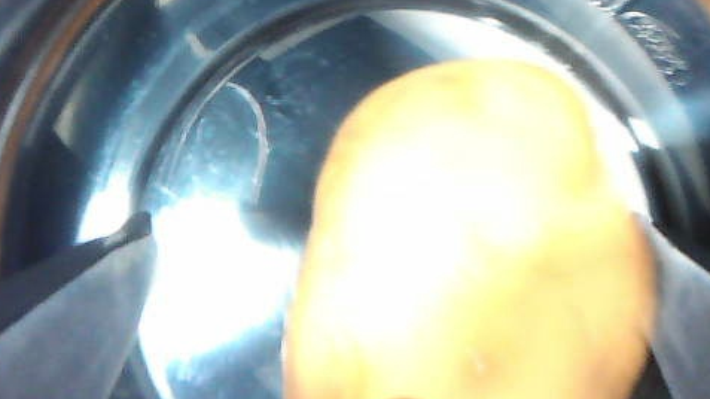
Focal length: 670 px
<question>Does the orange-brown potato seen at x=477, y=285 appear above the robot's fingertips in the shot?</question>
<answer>No.</answer>
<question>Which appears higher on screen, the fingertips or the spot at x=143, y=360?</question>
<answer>The fingertips are higher in the picture.</answer>
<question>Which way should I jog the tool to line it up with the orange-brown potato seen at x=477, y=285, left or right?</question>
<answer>For the orange-brown potato seen at x=477, y=285, it's right.</answer>
